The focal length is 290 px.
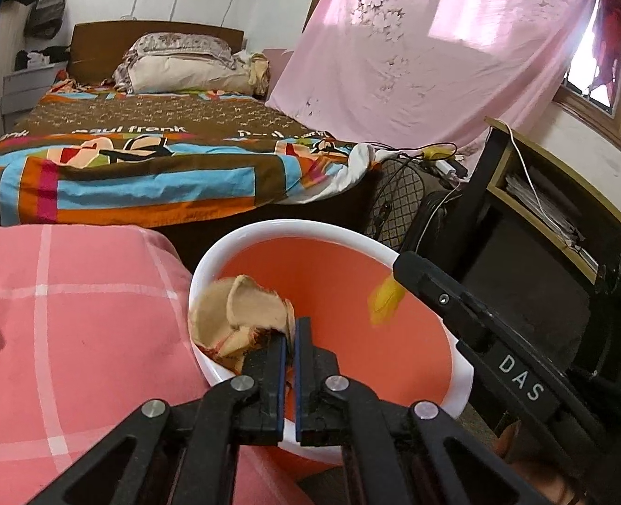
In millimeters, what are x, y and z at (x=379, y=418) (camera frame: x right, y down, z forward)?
(18, 42, 62)

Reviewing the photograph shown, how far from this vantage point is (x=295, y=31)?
147.5cm

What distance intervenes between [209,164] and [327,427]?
1.796 ft

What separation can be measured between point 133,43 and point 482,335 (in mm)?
2452

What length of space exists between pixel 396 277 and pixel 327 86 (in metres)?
1.42

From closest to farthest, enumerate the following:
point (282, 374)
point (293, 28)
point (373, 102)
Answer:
point (282, 374)
point (373, 102)
point (293, 28)

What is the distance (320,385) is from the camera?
3.09 inches

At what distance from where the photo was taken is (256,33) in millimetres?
1829

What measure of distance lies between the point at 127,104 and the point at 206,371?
55.72 inches

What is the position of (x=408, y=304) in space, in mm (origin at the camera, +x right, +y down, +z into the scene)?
(122, 63, 335)

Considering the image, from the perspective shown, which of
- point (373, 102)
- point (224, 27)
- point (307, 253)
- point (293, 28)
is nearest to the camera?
point (307, 253)

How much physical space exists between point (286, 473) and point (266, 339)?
0.11 metres

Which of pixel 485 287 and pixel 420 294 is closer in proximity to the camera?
pixel 420 294

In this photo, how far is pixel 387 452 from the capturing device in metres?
0.05

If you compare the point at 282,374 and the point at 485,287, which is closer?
the point at 282,374

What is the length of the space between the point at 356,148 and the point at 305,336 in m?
0.73

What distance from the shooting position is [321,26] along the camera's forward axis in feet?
4.08

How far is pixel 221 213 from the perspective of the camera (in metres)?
0.53

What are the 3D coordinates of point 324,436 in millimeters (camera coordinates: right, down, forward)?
(5, 49, 65)

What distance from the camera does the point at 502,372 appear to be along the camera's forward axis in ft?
0.22

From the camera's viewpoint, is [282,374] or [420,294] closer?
[282,374]

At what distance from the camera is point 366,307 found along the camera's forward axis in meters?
0.37

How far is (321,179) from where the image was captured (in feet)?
2.16
